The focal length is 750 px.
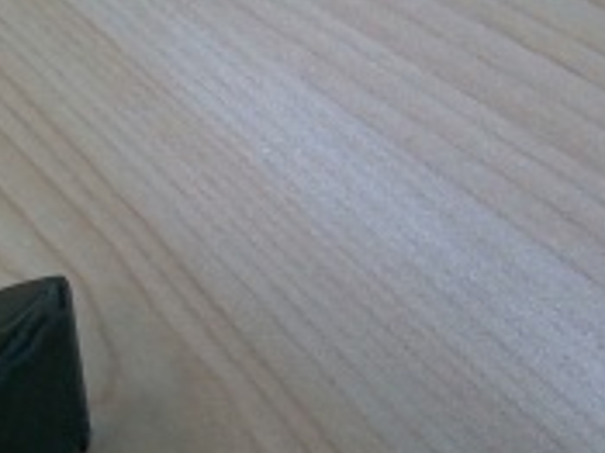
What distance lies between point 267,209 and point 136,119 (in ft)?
0.089

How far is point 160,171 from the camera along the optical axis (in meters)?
0.117

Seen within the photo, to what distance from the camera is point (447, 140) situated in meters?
0.115

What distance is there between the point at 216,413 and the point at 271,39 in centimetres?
6.3

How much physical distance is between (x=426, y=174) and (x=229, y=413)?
4.5cm

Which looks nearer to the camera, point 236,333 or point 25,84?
point 236,333

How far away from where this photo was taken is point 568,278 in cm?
10.3

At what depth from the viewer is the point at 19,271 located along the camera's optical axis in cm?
11.1

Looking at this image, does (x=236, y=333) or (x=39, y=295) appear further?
(x=236, y=333)

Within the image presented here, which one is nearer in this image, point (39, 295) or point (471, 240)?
point (39, 295)

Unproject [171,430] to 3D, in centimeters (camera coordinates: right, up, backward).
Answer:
(-1.7, -2.6, -9.8)

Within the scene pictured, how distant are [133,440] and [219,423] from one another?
11mm

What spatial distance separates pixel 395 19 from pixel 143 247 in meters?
0.057

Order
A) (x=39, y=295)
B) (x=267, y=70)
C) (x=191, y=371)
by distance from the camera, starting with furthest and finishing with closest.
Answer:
(x=267, y=70)
(x=191, y=371)
(x=39, y=295)

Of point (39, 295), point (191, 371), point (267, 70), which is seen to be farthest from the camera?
point (267, 70)

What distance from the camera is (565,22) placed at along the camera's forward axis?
125mm

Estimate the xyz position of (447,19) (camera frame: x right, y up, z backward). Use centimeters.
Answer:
(2.5, 3.5, -12.7)

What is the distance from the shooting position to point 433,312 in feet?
0.336

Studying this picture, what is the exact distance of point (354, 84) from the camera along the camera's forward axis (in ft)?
0.399

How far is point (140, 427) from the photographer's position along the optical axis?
3.90 inches

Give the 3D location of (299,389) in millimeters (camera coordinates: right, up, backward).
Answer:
(0, -21, -99)

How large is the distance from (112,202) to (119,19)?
0.036 metres

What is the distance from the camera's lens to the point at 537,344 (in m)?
0.099
